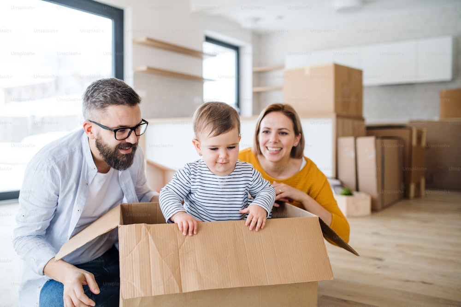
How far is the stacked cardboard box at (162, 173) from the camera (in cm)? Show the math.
Edge pixels: (145, 161), (175, 172)
True size ≈ 30.7 cm
Apparent size = √((175 - 145)² + (172 - 161)²) = 32 px
Focal length ≈ 390 px
Distance = focal length · true size / apparent size = 390 · 30.7 / 32 = 374.2 cm
